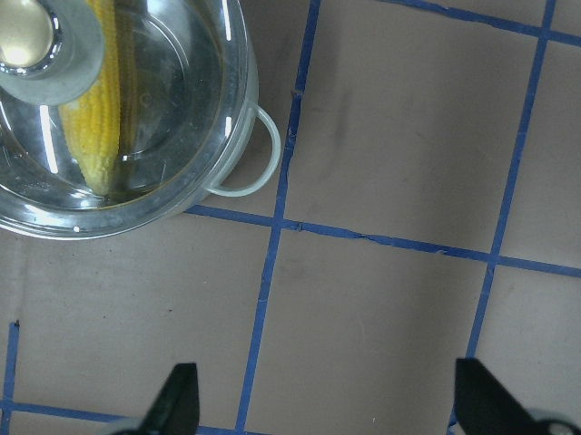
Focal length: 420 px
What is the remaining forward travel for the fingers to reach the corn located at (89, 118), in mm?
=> roughly 174 millimetres
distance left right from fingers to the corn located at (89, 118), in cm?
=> 16.8 centimetres to the left
